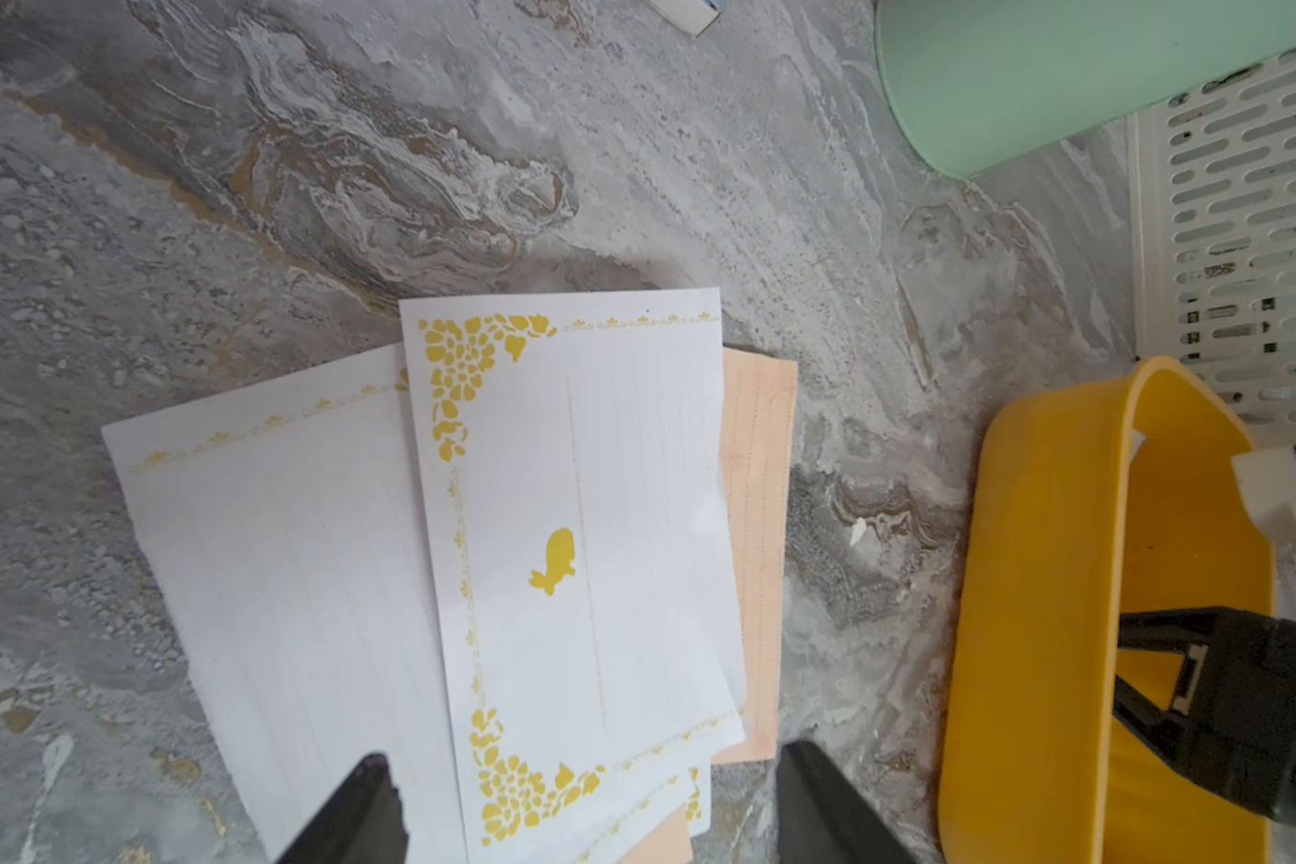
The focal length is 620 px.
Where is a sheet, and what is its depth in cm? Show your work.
Location: (565, 391)
Opposite edges: (559, 295), (603, 819)
Span in pixels = √((603 − 559)² + (819 − 295)²) = 526 px
True span ≈ 14.8 cm
Distance from the camera = focal length × true span / span in pixels = 620 × 14.8 / 526 = 17.4 cm
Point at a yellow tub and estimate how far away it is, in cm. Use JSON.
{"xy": [1047, 805], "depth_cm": 21.8}
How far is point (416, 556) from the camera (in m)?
0.169
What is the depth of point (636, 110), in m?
0.221
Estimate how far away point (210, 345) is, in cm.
15.5
